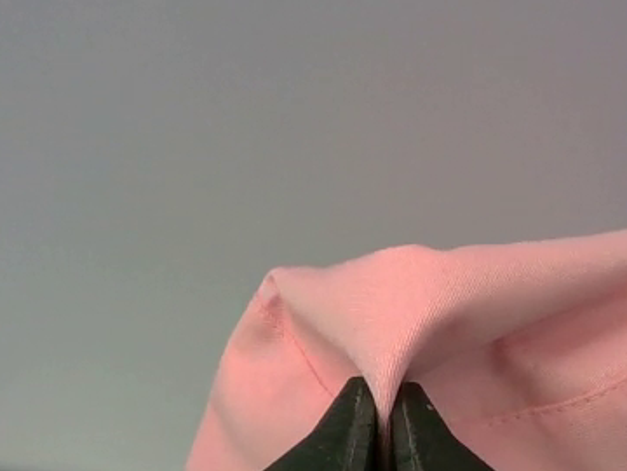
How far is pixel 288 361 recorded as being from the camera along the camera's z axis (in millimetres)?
171

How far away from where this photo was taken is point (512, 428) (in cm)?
15.6

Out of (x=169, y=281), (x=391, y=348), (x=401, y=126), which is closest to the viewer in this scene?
(x=391, y=348)

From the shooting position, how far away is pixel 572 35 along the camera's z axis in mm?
281

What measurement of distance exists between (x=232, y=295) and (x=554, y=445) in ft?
1.012

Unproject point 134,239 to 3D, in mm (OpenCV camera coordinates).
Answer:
(-112, 4, 449)

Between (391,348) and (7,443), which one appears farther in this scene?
(7,443)

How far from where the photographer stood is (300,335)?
171mm

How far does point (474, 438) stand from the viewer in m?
0.153

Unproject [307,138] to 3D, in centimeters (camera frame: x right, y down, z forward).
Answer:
(-0.2, -4.9, 35.8)

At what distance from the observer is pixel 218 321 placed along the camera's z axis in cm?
46.5

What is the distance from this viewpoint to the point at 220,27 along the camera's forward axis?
0.342 meters

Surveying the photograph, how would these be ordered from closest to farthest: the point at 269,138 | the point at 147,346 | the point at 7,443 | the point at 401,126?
the point at 401,126 < the point at 269,138 < the point at 147,346 < the point at 7,443

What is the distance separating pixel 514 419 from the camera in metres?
0.157

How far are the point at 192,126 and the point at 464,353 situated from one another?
0.263 metres

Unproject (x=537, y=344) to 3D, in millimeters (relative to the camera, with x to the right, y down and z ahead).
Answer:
(55, 26, 161)

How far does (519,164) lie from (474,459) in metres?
0.249

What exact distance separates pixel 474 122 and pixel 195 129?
151 millimetres

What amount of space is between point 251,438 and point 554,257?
0.086m

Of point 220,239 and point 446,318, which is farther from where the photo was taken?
point 220,239

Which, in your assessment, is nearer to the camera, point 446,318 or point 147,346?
point 446,318

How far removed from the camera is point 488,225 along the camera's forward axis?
1.132 feet

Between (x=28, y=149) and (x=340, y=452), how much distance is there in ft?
1.289
